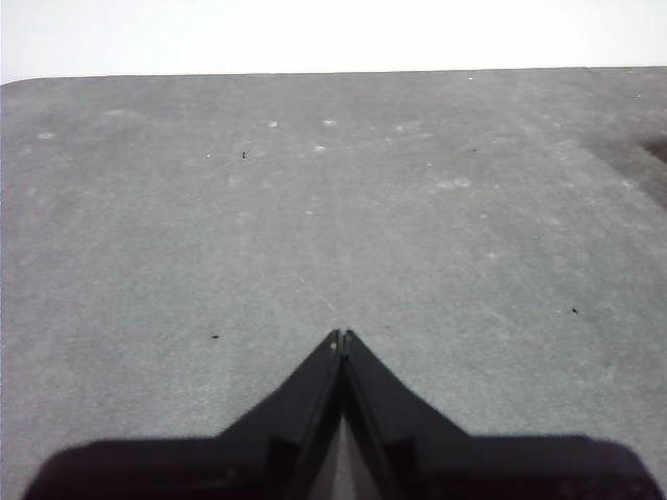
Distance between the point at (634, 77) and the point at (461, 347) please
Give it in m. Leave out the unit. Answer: 0.651
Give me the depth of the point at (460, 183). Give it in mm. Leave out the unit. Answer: 434
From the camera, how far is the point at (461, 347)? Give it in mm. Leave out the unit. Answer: 271
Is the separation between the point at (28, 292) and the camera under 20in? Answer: yes
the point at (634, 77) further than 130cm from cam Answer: no
